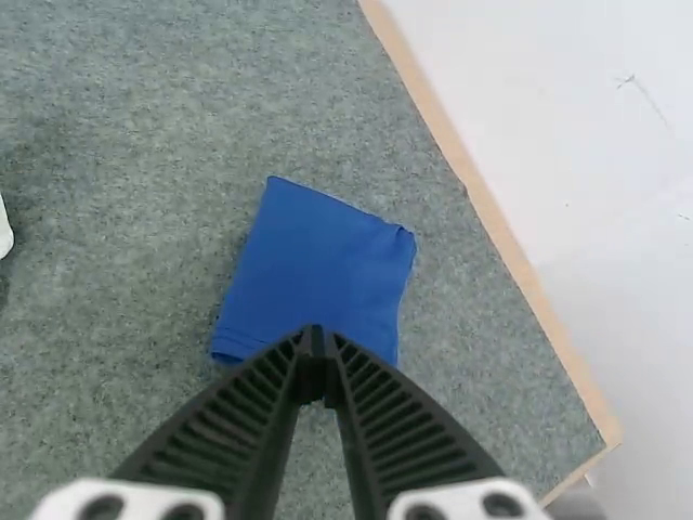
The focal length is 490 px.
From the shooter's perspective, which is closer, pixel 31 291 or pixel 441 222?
pixel 31 291

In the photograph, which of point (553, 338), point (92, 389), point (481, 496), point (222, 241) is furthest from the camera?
point (553, 338)

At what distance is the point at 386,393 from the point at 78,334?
0.284m

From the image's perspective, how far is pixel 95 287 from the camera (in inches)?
13.38

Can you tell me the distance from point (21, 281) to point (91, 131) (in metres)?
0.133

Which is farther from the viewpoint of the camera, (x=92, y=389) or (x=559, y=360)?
(x=559, y=360)

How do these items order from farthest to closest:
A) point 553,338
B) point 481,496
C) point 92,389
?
point 553,338 > point 92,389 > point 481,496

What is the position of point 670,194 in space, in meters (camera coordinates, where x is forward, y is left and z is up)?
(0.425, -0.283, 0.053)

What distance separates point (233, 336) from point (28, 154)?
0.206 metres

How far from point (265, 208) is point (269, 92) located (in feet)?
0.489

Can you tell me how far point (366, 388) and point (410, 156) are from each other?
1.428 ft

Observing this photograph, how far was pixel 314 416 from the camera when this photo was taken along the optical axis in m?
0.355

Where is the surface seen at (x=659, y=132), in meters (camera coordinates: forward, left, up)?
(0.419, -0.270, 0.105)

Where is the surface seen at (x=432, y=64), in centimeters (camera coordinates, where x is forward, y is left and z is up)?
(58.9, -10.8, 22.8)

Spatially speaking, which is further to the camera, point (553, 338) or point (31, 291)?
point (553, 338)

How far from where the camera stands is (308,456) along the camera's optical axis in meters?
0.341

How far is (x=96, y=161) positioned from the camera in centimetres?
38.2

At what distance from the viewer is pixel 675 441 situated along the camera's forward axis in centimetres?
48.1

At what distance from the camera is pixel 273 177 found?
410mm

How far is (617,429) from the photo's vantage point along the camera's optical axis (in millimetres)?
472

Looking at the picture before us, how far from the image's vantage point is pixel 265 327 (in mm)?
343

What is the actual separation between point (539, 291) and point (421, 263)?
14.4 centimetres

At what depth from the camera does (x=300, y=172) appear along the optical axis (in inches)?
17.73
